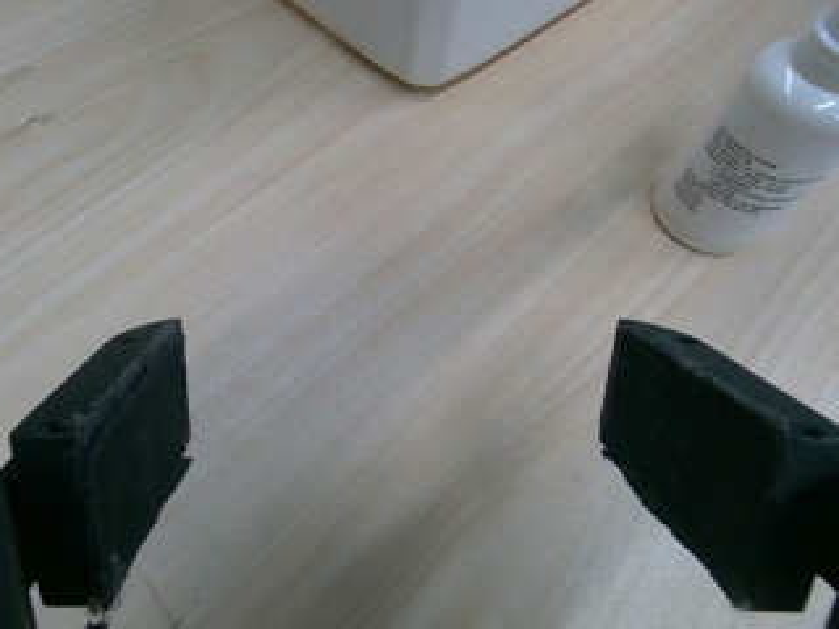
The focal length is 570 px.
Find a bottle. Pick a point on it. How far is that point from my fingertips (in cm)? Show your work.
Where the fingertips would meet: pixel (397, 347), depth ≈ 11.2 cm
Bottle: pixel (769, 140), depth ≈ 13.3 cm
Ahead = object depth - fingertip depth = 13.3 - 11.2 = 2.1 cm
Right of the fingertips ≈ 9.0 cm
Down from the fingertips ≈ -4.8 cm
Distance = √(ahead² + right² + down²) = √(2.1² + 9.0² + (-4.8)²) = 10.4 cm
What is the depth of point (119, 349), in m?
0.083
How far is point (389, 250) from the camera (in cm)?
17.0
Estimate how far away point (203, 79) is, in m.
0.203
